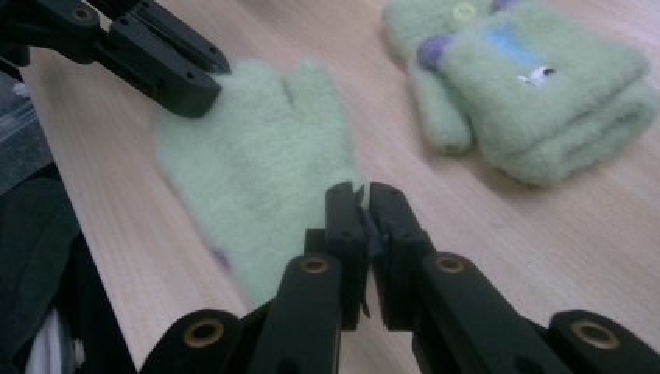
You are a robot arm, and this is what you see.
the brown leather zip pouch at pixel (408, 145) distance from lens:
no brown leather zip pouch visible
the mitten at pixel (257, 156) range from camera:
136 mm
